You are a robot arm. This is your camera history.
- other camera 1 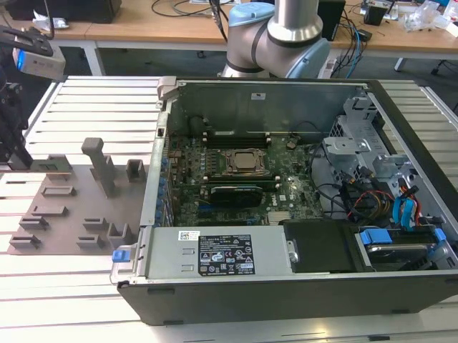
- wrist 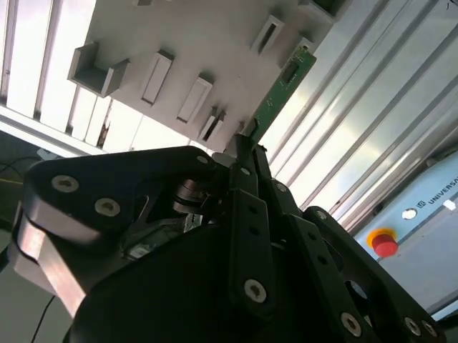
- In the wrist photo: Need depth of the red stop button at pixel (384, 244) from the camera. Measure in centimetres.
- 35.4 cm
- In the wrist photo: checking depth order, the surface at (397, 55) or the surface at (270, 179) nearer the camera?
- the surface at (270, 179)
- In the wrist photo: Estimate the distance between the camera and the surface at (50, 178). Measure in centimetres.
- 7.4 cm
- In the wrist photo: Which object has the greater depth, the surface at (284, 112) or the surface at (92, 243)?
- the surface at (284, 112)
